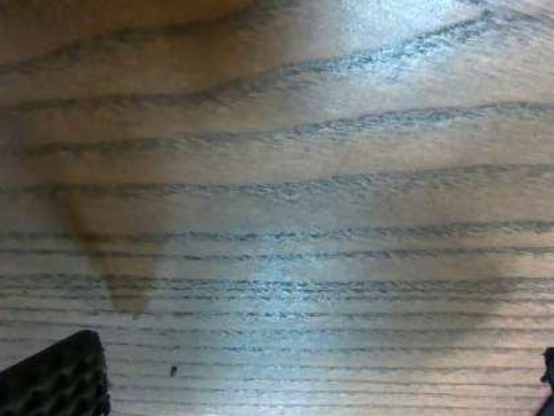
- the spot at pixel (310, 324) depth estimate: 11.5 centimeters
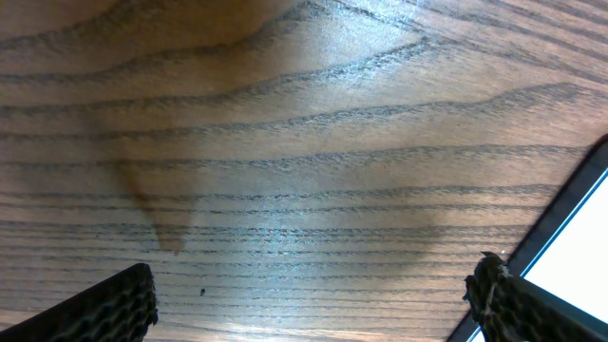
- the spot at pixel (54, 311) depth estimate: 6.4 centimeters
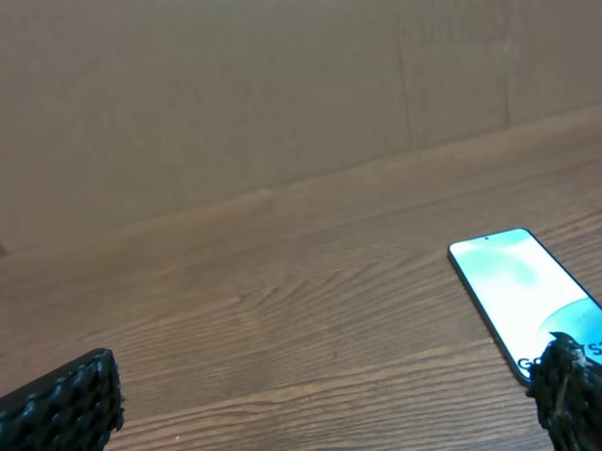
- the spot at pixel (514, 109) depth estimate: 57.4 centimeters
